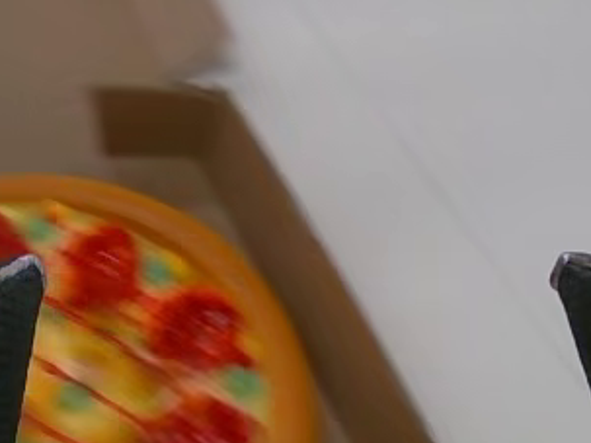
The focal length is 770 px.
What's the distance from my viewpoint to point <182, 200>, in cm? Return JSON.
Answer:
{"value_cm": 29.3}
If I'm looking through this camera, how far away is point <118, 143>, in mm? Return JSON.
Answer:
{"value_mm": 299}
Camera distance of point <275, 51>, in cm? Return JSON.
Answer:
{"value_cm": 35.6}
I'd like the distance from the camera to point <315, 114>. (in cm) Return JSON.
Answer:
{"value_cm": 33.7}
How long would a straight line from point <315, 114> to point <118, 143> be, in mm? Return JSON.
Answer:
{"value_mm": 89}
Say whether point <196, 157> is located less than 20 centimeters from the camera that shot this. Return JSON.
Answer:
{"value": false}
